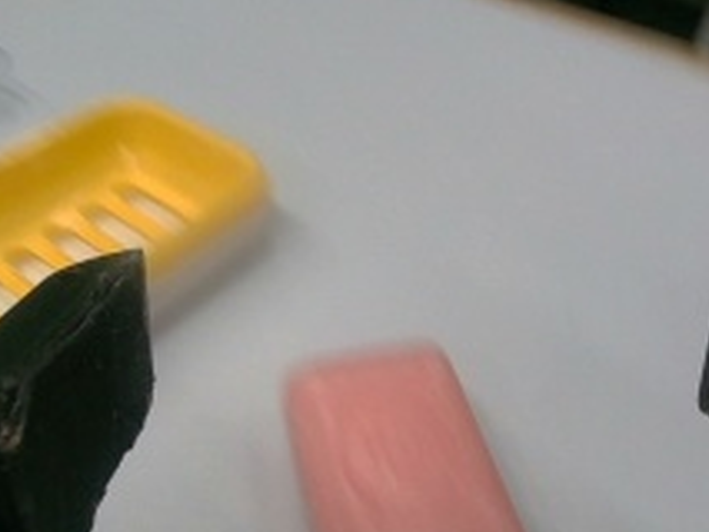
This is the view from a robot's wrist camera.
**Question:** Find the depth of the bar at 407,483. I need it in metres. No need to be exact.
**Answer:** The range from the camera to the bar at 407,483 is 0.19 metres.

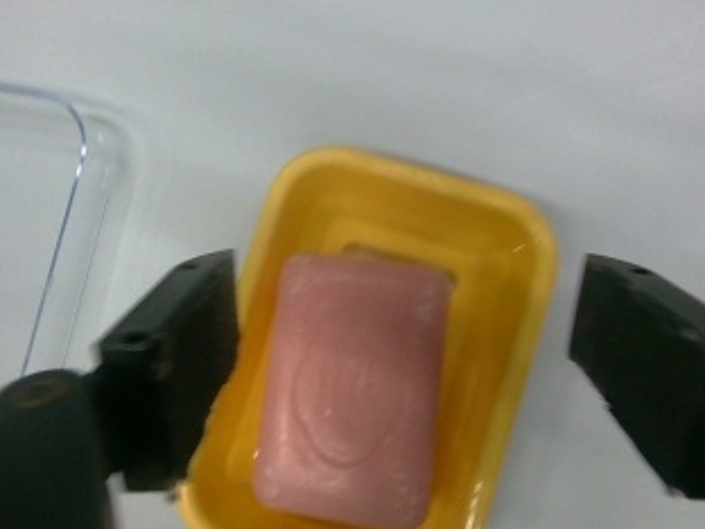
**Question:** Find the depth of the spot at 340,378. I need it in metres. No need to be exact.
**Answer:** The range from the camera to the spot at 340,378 is 0.14 metres.

